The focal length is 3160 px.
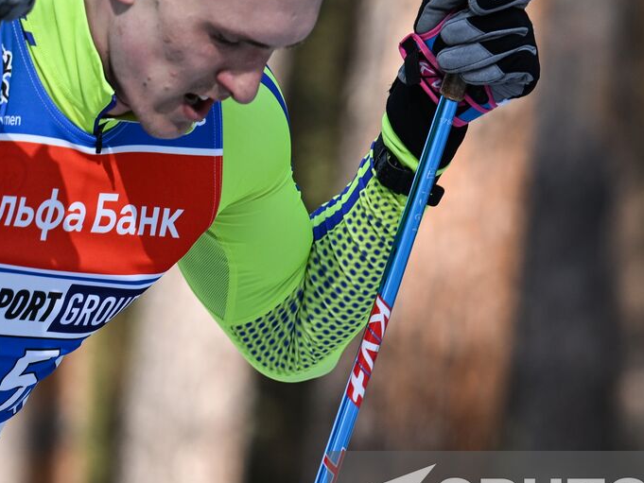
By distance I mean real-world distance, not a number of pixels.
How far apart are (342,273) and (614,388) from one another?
93.2ft

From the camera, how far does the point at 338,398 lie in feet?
45.3

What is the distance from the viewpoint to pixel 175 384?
16986 mm

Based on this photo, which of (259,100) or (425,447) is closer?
(259,100)

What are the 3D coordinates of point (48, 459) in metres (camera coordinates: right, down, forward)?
(-1.85, 1.48, 21.40)

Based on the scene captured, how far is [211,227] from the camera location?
642cm

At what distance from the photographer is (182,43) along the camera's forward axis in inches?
210

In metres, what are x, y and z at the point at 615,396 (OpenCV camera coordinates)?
(3.24, 1.71, 35.04)

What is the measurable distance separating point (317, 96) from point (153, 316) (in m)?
23.1

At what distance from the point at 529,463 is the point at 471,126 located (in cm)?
627

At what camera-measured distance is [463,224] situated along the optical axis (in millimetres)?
13111

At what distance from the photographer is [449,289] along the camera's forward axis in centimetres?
1304

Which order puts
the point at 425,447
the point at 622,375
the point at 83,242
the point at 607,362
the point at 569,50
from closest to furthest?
the point at 83,242, the point at 425,447, the point at 569,50, the point at 607,362, the point at 622,375

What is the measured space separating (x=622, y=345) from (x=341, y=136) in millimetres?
20410

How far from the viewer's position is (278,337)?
6.86 m

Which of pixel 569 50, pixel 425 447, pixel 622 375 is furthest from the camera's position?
pixel 622 375

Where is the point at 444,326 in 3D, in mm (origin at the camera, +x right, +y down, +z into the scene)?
(504, 349, 12997)

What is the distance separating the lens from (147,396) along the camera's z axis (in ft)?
56.6

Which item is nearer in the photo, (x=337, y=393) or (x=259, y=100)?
(x=259, y=100)

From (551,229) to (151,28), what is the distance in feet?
49.4

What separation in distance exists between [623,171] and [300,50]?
4999 mm

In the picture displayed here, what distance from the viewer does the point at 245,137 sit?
606 cm

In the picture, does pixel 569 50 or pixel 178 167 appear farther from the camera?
pixel 569 50
